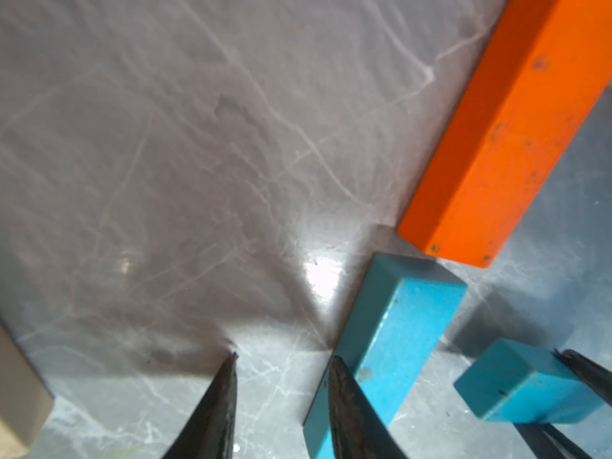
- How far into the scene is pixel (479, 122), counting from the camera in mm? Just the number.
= 70
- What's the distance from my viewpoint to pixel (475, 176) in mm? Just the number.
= 72
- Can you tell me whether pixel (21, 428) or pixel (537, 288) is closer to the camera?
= pixel (21, 428)
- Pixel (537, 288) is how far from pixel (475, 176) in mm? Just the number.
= 92
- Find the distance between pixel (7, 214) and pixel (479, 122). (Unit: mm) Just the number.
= 118
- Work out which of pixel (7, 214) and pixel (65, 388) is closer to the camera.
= pixel (7, 214)
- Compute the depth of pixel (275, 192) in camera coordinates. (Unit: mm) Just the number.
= 72
